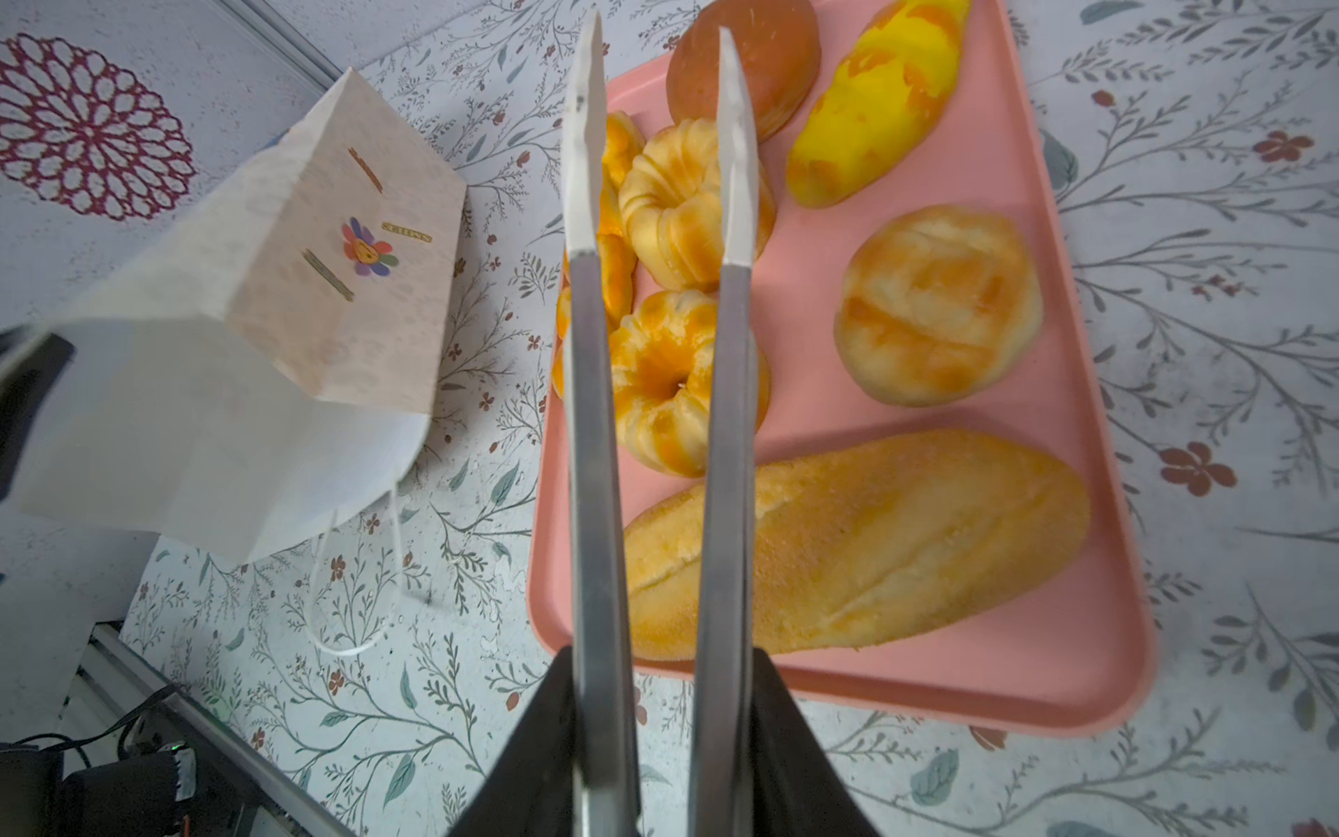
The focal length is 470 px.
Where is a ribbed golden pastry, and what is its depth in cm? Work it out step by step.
Pixel: (936, 326)
Edge pixels: (905, 215), (965, 395)
Apparent size = √((965 − 905)² + (395 − 215)²) = 190 px
True size ≈ 7.3 cm
Distance from the camera = focal length × true size ÷ apparent size = 470 × 7.3 ÷ 190 = 18.1 cm
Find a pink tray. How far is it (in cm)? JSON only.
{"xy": [1043, 667], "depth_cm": 17.0}
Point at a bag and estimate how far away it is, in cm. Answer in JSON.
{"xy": [323, 289], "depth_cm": 25.5}
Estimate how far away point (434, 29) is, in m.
0.60
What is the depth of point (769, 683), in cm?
8.0
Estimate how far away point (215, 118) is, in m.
0.61
